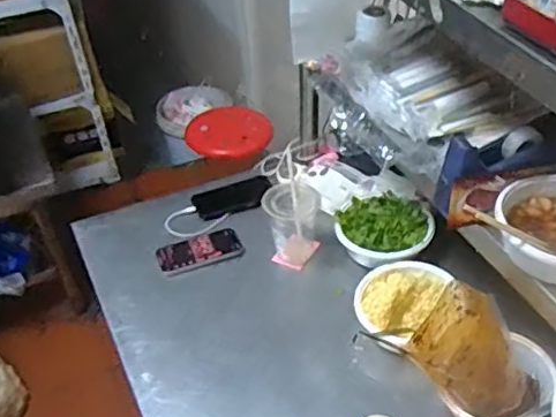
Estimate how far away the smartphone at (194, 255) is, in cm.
116.6
